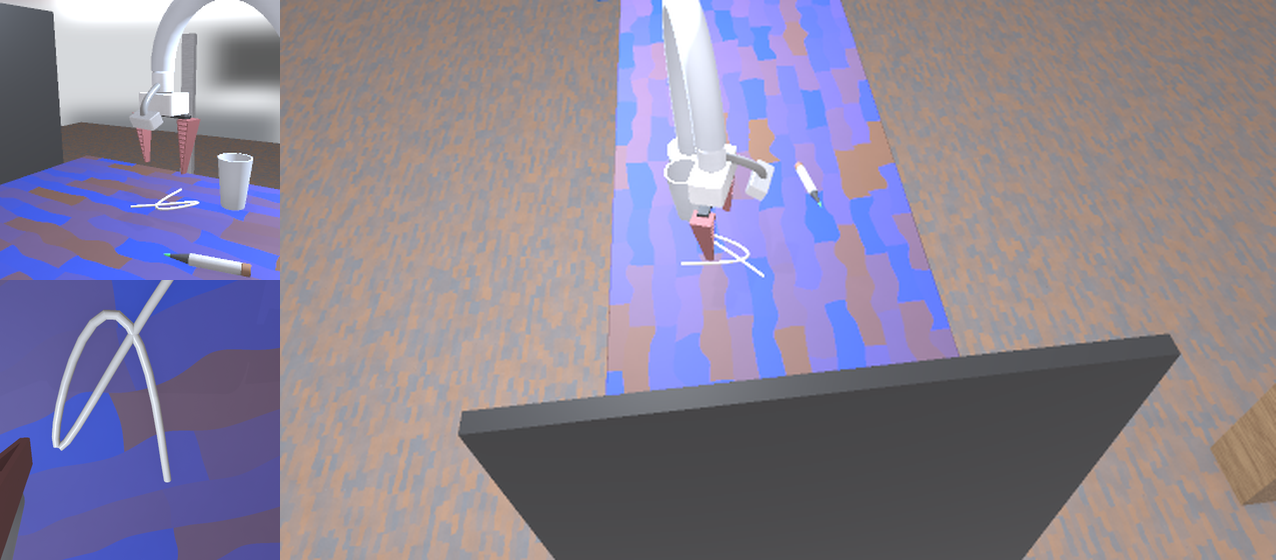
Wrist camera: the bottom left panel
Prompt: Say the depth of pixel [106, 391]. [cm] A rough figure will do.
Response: Around 18 cm.

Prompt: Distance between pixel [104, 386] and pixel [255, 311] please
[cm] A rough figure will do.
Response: Around 9 cm.

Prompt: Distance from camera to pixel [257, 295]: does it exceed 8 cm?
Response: Yes.

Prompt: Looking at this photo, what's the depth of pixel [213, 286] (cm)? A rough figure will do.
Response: Around 16 cm.

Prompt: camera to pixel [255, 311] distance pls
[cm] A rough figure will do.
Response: Around 17 cm.

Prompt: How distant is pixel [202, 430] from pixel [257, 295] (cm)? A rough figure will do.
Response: Around 8 cm.

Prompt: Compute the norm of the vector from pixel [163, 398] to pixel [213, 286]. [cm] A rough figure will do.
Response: Around 7 cm.

